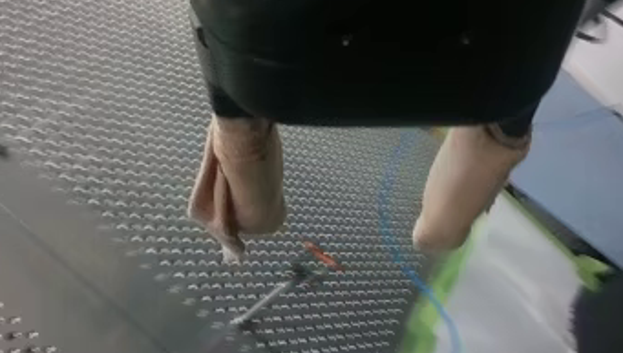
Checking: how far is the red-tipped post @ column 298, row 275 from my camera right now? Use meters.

0.547 meters

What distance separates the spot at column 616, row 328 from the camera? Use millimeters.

933 millimeters

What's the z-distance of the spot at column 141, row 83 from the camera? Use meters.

0.729 meters

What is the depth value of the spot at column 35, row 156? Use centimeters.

59.3 centimeters

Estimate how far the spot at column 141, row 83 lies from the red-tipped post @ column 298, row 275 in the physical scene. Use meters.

0.352 meters

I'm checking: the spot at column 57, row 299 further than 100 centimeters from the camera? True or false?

false

